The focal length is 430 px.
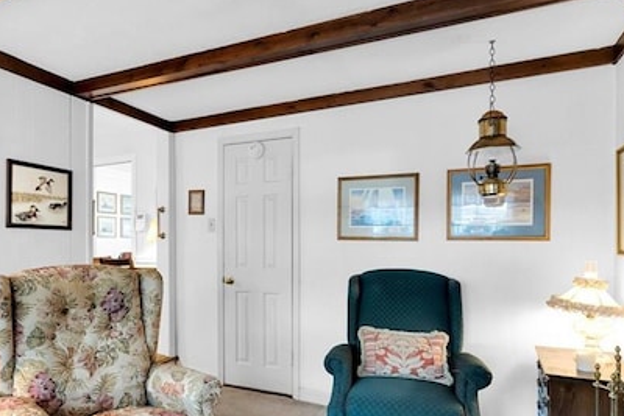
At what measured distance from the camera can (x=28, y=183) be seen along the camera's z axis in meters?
2.51

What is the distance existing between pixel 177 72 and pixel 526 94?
2146 millimetres

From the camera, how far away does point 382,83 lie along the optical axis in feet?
10.3

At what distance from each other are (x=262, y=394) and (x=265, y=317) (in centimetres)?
63

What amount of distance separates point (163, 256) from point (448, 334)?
8.11ft

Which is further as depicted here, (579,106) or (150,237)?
(150,237)

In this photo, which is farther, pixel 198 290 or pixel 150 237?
pixel 150 237

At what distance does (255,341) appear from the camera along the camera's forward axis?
3.43m

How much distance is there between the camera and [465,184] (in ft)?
9.72

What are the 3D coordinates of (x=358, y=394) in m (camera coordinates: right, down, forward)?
(0.22, 0.94, 2.09)

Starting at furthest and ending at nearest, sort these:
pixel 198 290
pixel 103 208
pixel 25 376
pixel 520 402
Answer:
1. pixel 103 208
2. pixel 198 290
3. pixel 520 402
4. pixel 25 376

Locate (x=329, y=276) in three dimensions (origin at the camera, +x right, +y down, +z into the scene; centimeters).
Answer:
(12, 53, 323)

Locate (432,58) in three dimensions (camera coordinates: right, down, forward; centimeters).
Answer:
(69, -87, 276)

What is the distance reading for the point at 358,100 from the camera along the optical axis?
324 cm

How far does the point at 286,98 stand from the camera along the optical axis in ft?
11.1

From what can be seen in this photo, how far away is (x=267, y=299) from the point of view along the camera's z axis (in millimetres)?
3413

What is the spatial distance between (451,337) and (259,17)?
6.68ft

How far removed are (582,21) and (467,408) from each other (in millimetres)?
1988

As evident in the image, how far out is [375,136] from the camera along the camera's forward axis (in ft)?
10.5

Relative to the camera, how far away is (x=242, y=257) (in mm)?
3525

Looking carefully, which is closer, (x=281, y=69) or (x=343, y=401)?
(x=343, y=401)

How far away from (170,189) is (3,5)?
77.3 inches

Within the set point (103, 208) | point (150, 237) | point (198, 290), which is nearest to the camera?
point (198, 290)
